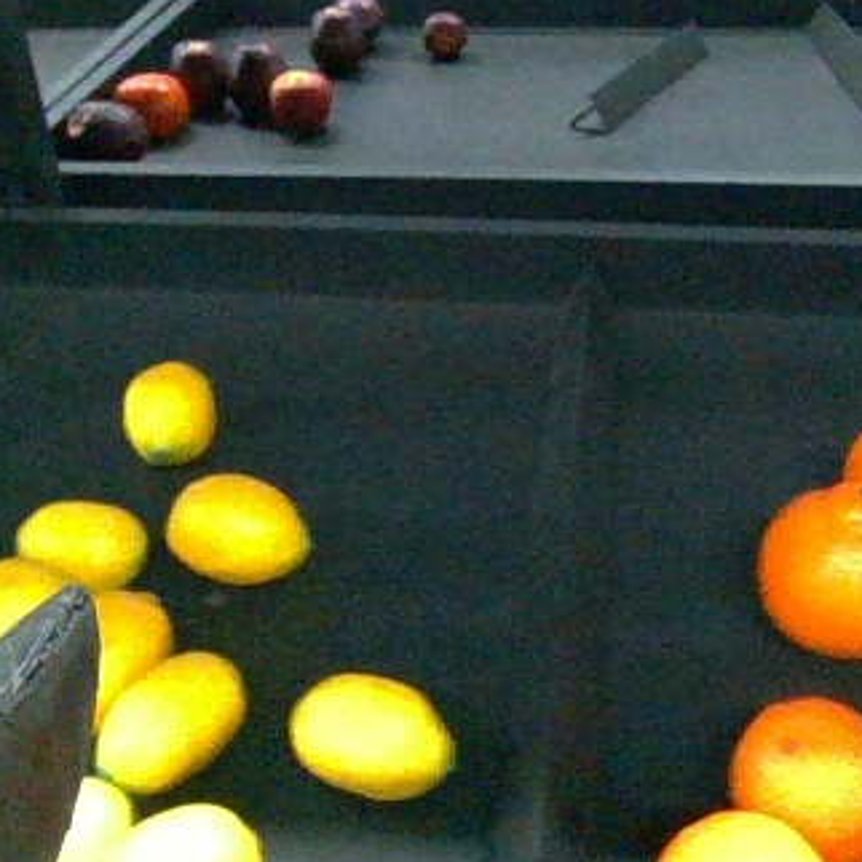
In the wrist camera view, aligning the jaws with the lemon takes a move of 46 mm to the left and 326 mm down.
The camera sees the lemon at a depth of 509 mm.
